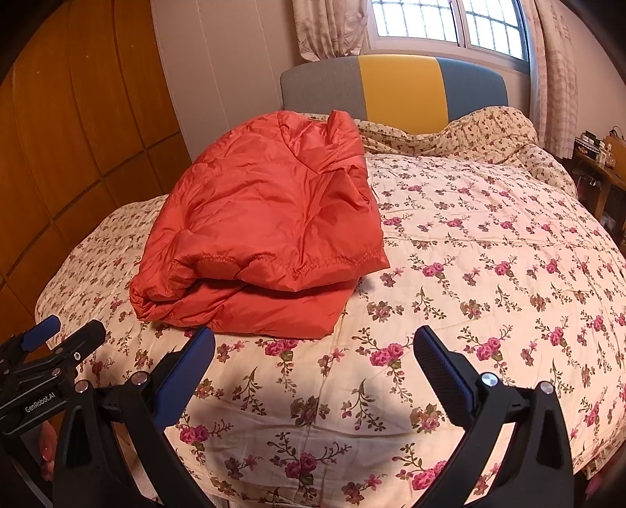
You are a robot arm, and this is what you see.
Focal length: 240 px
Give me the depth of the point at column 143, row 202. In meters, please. 0.673
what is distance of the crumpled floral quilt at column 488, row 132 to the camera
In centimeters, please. 75.2
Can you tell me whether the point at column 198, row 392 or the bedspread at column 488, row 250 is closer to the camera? point at column 198, row 392
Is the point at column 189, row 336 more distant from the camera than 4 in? Yes
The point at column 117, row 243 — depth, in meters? 0.486
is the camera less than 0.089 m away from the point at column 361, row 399 No
